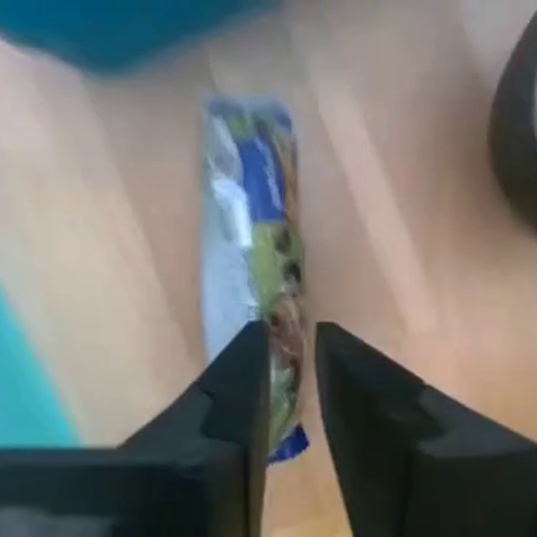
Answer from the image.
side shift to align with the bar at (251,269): Left by 1.0 centimeters.
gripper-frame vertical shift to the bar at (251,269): Up by 0.2 centimeters.
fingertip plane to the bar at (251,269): 4.8 centimeters.
